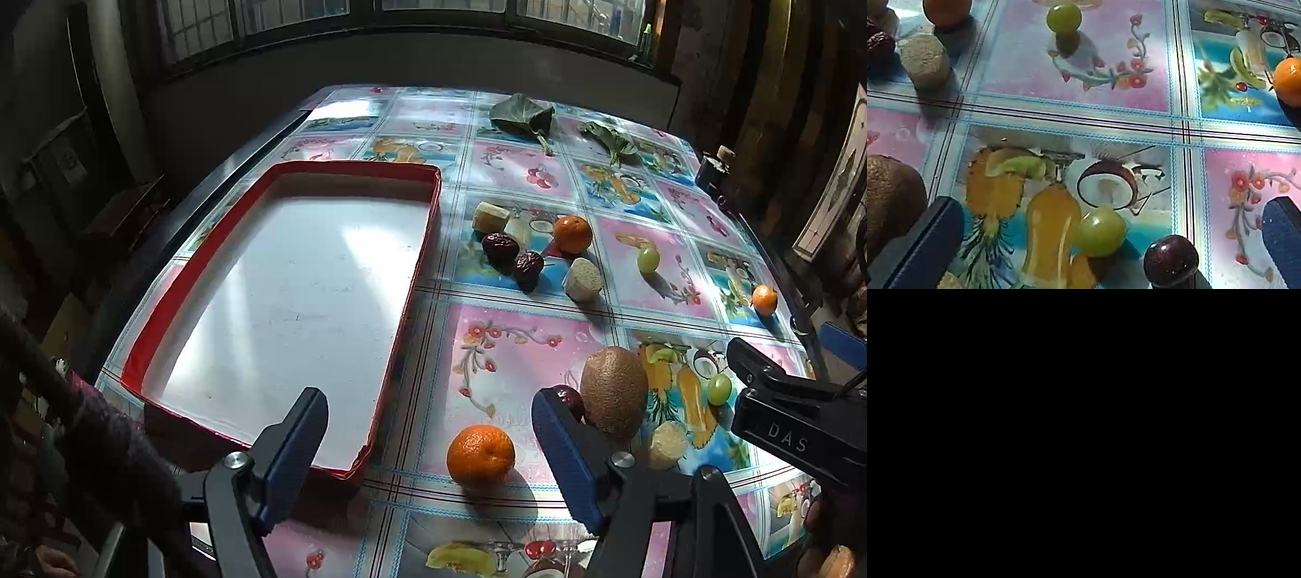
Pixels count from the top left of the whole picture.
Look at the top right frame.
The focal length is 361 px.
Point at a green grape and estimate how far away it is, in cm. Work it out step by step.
Position in the image: (1102, 231)
Edges: (1082, 216), (1117, 250)
Span in pixels = √((1117 - 1082)² + (250 - 216)²) = 49 px
Real span ≈ 2.4 cm
Distance = focal length × real span / span in pixels = 361 × 2.4 / 49 = 17.7 cm
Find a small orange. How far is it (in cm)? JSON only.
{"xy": [1296, 81], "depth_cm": 22.9}
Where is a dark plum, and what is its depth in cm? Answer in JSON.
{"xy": [1170, 262], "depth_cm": 15.6}
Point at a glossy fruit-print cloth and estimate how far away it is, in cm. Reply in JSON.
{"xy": [1087, 42], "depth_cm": 25.4}
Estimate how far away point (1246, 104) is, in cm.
24.2
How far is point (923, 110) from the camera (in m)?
0.205
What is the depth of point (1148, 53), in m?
0.257
